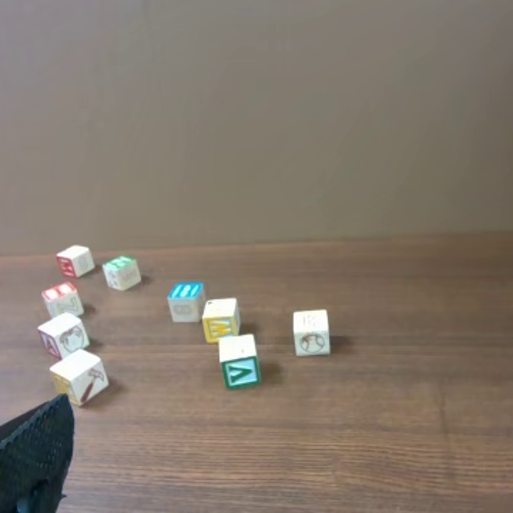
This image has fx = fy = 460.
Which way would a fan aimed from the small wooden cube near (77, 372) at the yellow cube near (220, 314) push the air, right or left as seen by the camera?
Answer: Right
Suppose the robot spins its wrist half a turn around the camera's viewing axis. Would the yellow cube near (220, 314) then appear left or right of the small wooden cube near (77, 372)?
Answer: Left
